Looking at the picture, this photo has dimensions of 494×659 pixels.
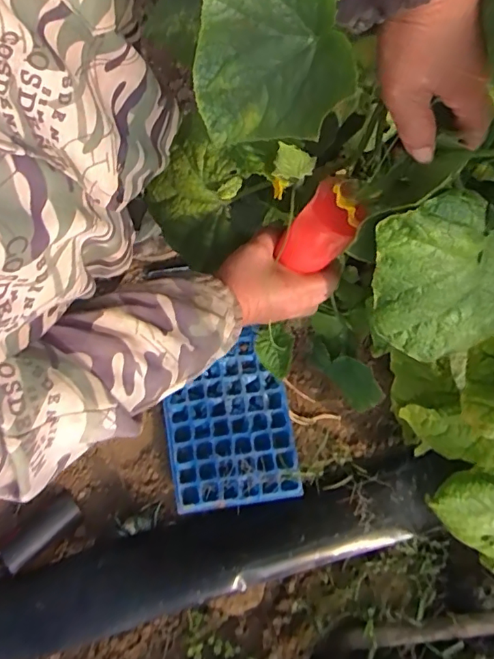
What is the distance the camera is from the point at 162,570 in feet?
3.530

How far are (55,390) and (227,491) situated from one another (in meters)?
0.885

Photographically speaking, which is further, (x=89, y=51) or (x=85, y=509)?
(x=85, y=509)

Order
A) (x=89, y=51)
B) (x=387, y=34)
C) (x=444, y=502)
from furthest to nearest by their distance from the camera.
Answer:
(x=444, y=502)
(x=387, y=34)
(x=89, y=51)

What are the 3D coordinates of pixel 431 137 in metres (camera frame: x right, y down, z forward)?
(0.117, -0.126, 0.325)

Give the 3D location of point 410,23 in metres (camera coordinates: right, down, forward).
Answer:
(0.090, -0.172, 0.272)

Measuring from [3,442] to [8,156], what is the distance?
163mm

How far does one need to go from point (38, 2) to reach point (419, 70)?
0.209 m

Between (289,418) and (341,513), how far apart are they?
8.95 inches

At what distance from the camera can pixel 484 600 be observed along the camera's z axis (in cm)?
112.3

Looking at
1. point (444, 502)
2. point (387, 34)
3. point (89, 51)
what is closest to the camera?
point (89, 51)

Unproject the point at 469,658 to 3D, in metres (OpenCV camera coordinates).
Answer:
(0.433, 0.642, 1.130)

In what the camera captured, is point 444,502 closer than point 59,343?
No

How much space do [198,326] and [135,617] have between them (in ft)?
2.930

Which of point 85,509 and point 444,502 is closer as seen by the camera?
point 444,502

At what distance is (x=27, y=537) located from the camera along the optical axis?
1.095 metres

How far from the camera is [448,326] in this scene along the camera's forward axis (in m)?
0.425

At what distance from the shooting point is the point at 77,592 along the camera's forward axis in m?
1.115

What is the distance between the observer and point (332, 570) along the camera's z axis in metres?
1.206

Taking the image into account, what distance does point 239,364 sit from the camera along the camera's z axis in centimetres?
119.0

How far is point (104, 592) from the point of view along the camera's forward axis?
1.103m

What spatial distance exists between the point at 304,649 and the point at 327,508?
0.926ft

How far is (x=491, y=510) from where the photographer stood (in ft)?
2.474
